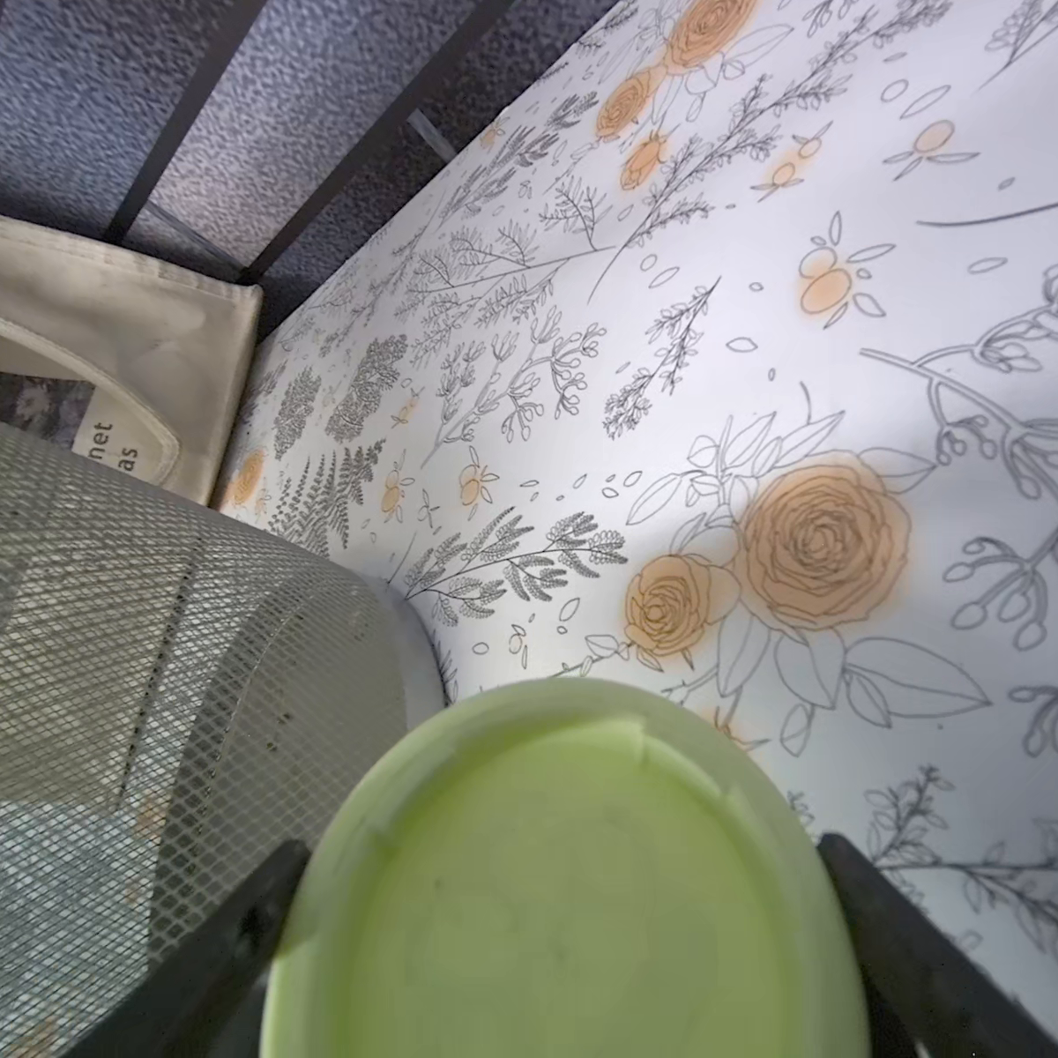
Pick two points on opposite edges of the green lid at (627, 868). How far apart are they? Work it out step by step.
Physical size ~ 7.0 cm
Edge pixels: (308, 868), (823, 868)
Apparent size = 823 - 308 = 515 px
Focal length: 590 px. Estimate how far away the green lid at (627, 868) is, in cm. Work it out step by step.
Depth = focal length * physical size / apparent size = 590 * 7.0 / 515 = 8.0 cm
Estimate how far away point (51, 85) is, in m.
0.37
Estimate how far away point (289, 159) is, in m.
0.41
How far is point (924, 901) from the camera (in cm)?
10.8
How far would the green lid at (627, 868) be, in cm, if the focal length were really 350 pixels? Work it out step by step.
Depth = focal length * physical size / apparent size = 350 * 7.0 / 515 = 4.8 cm
